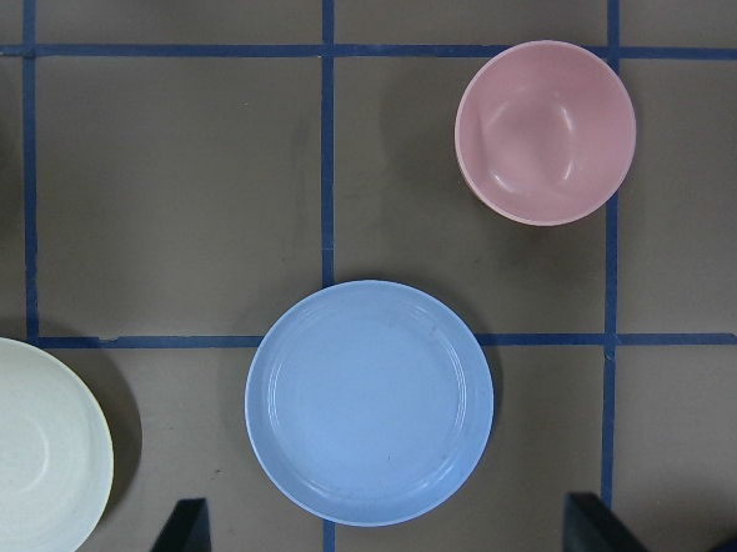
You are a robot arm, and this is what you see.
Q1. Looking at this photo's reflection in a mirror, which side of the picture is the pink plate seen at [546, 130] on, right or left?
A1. left

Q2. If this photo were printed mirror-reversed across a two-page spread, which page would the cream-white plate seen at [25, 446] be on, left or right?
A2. right

